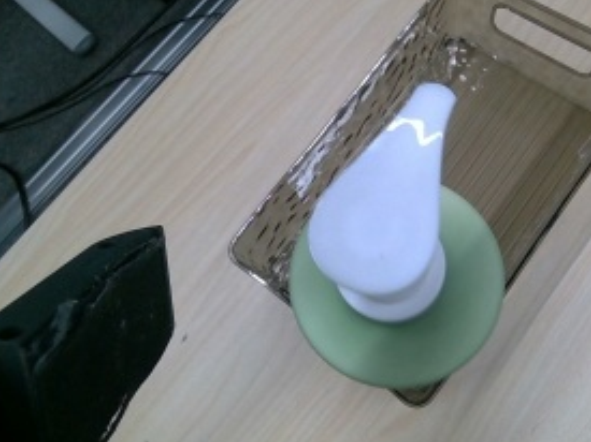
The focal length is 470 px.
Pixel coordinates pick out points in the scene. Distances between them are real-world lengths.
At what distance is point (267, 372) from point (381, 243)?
273 millimetres

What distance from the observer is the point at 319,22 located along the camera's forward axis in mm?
426

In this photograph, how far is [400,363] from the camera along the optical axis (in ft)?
0.521

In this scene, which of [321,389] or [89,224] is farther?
[89,224]

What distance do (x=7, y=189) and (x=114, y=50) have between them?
451mm

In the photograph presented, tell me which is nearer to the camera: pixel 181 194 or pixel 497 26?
pixel 497 26

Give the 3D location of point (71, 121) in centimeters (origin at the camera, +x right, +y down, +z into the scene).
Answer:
(-56.9, -25.8, 127.8)

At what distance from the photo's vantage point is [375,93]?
33.4 centimetres

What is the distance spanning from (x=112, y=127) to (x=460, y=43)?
1048 mm

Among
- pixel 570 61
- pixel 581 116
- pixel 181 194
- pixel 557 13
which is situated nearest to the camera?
pixel 557 13

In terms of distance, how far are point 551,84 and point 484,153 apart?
0.254 feet

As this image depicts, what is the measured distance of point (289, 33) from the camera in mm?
432

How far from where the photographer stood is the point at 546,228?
0.257 metres

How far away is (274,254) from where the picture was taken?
37.3cm

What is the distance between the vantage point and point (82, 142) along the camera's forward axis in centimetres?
125.1

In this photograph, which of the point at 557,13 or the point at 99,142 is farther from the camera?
the point at 99,142

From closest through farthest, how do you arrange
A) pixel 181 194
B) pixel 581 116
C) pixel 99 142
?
pixel 581 116, pixel 181 194, pixel 99 142

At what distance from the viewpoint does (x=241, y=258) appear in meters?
0.314

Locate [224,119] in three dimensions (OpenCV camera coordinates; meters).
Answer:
(-0.061, -0.091, 0.426)

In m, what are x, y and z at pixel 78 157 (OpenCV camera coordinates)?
(-0.536, -0.159, 1.240)

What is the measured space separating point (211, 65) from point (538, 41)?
284 millimetres

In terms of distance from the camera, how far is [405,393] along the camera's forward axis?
258mm

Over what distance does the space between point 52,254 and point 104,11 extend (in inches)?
44.74
